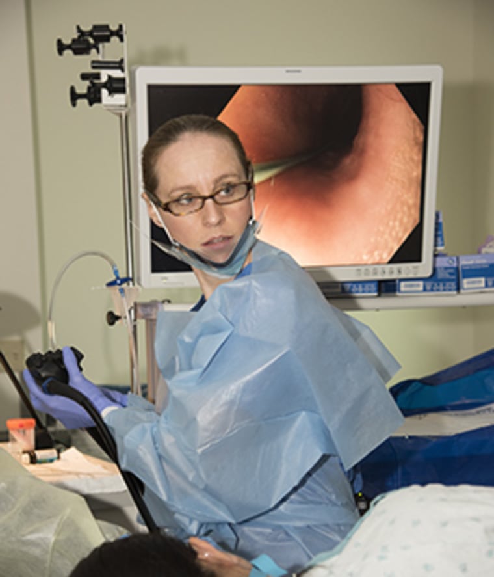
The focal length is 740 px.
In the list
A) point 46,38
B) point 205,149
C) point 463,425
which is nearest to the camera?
point 205,149

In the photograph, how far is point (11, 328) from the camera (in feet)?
8.73

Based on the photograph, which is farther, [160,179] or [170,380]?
[160,179]

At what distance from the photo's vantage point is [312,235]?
6.30 ft

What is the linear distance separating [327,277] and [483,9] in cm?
173

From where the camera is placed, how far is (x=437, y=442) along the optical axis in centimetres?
166

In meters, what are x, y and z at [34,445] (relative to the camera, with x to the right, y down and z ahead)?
(-0.51, 0.38, 1.78)

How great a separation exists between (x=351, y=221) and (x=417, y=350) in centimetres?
130

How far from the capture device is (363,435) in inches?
46.9

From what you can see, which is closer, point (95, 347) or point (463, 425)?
point (463, 425)

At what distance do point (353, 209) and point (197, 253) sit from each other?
64 cm

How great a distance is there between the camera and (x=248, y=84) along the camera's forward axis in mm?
1824

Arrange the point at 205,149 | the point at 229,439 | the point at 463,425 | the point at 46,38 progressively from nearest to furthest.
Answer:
the point at 229,439, the point at 205,149, the point at 463,425, the point at 46,38

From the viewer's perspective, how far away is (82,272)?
284 centimetres

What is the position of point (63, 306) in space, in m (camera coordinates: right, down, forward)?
(-0.70, 0.07, 2.83)

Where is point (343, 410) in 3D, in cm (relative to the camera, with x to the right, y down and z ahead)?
(15, 19, 117)

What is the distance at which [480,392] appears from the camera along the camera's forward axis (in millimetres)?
1922

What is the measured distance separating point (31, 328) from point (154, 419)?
1532 millimetres

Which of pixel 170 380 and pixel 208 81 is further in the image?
pixel 208 81

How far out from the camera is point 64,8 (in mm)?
2752

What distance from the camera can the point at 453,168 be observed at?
3.06 metres

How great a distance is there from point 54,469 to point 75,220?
1.39m

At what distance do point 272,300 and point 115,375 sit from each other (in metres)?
1.85
